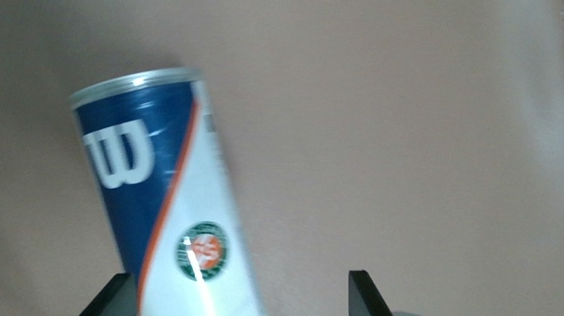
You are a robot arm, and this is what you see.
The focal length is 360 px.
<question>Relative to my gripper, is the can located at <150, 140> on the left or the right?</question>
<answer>From what I can see, left.</answer>
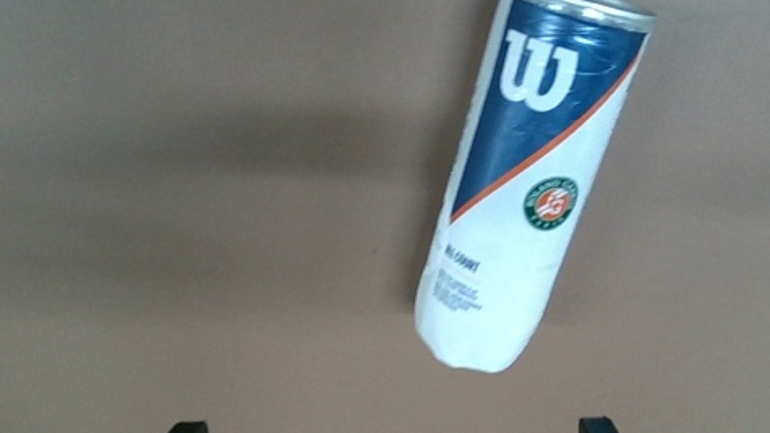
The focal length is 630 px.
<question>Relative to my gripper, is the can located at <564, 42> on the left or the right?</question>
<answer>From what I can see, right.</answer>
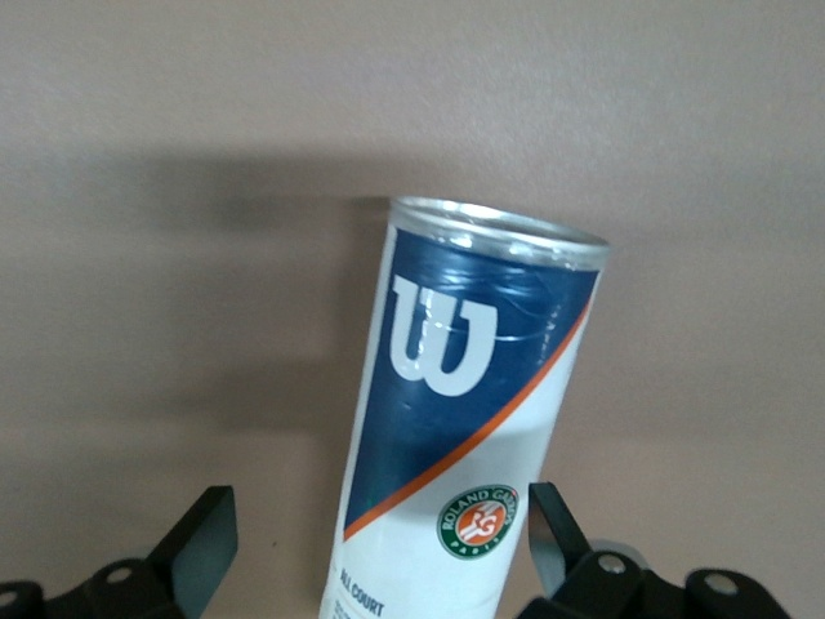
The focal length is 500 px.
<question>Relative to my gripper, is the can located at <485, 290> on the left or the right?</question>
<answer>From what I can see, right.</answer>
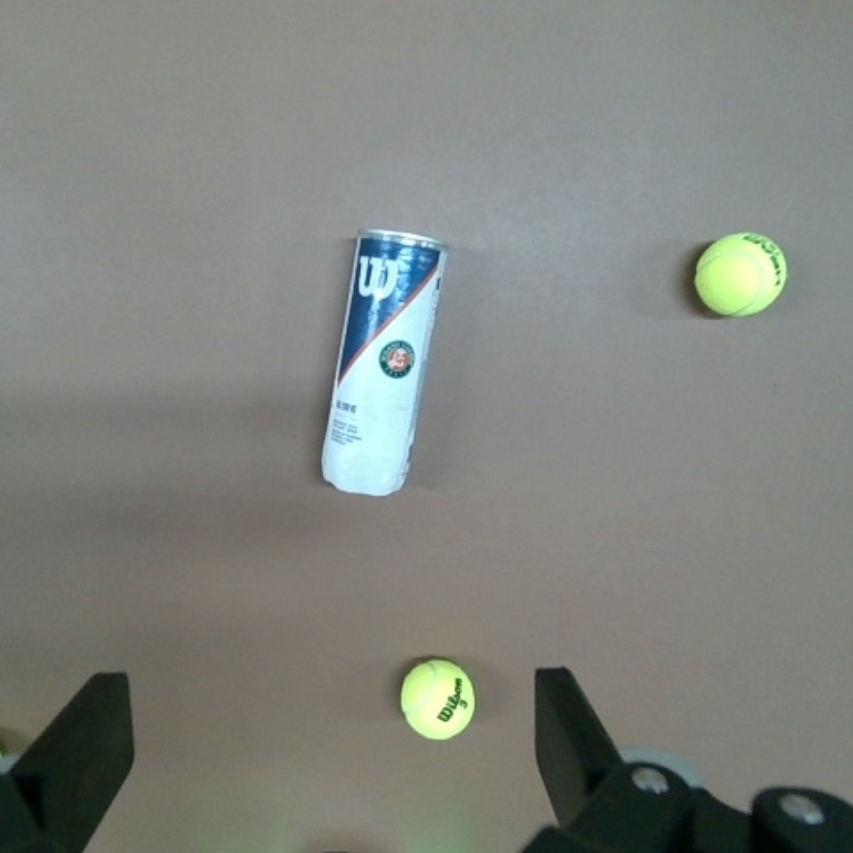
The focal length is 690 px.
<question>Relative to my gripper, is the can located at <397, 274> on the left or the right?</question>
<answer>From what I can see, right.</answer>
